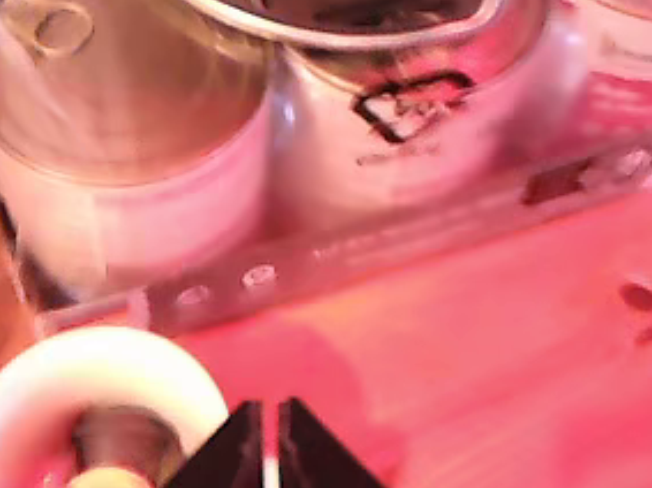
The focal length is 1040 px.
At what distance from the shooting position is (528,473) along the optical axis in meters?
0.399

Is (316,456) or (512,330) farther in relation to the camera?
(512,330)

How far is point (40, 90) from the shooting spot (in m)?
0.318

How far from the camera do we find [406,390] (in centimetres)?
41.0

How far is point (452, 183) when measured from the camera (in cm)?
39.1

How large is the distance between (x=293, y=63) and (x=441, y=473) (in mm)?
164

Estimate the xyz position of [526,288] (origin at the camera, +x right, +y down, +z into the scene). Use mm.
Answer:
(82, 18, 438)

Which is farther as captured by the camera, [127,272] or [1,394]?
[127,272]

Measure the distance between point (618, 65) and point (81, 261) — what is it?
0.663 feet

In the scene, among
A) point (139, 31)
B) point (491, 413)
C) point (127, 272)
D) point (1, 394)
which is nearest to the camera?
point (1, 394)

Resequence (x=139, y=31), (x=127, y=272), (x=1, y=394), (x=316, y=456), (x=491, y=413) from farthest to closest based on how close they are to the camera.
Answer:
(x=491, y=413), (x=127, y=272), (x=139, y=31), (x=1, y=394), (x=316, y=456)

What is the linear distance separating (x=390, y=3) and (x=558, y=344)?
0.160 meters

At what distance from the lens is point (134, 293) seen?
0.362 metres

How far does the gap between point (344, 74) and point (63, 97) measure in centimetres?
9.0

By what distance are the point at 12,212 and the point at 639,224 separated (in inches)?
10.37

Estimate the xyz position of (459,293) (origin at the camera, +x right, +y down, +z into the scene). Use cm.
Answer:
(5.4, 2.0, 43.4)

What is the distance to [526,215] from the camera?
0.435 metres

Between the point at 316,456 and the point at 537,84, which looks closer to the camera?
the point at 316,456

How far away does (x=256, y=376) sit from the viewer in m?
0.406

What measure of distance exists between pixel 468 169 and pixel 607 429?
0.114 m

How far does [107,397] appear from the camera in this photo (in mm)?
348

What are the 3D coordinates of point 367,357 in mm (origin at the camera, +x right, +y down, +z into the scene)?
(16, 45, 415)

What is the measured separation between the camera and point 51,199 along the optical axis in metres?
0.318
